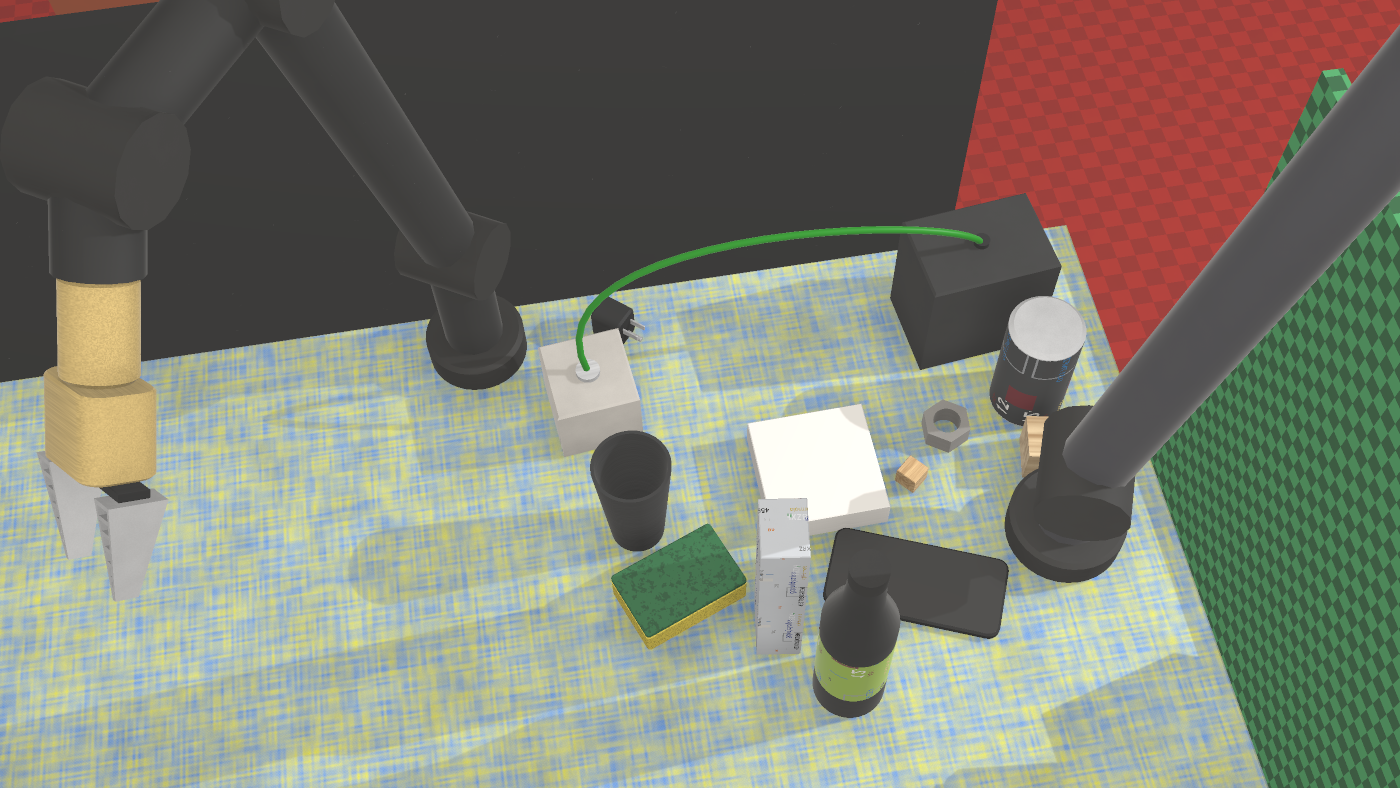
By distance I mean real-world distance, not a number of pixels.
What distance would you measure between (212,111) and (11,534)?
0.496 m

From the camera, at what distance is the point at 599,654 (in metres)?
1.311

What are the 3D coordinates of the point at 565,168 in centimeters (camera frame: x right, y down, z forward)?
(-15.5, -26.0, 179.7)

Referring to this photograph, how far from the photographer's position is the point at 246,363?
1.464m

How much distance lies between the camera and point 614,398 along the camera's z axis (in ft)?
4.451

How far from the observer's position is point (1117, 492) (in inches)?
48.20

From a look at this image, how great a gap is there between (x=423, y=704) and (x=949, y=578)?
45.6 cm

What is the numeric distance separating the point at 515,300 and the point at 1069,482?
0.959 metres

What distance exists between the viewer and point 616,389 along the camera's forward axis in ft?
4.467

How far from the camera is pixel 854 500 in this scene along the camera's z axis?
134.7 centimetres

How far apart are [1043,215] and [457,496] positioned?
1319mm

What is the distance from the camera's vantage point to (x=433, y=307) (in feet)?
6.522

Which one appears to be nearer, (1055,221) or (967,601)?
(967,601)

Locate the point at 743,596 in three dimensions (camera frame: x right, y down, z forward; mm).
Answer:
(37, 173, 1332)

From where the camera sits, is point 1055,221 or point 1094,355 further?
point 1055,221

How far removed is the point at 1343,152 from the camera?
86.9 centimetres
